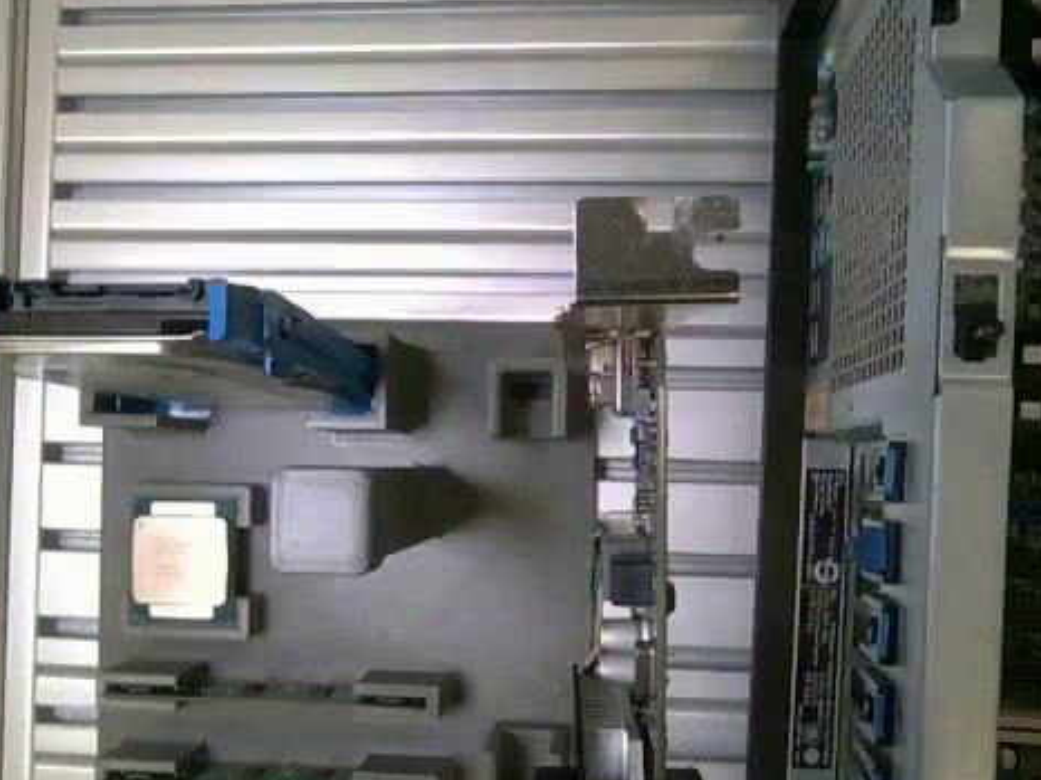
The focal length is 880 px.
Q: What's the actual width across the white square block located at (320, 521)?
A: 2.7 cm
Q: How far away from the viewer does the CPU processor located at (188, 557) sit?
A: 36.6 cm
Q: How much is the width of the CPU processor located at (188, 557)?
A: 4.7 cm
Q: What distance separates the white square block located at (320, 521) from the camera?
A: 23.3 cm
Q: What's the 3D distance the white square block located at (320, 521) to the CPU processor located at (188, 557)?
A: 16.3 cm
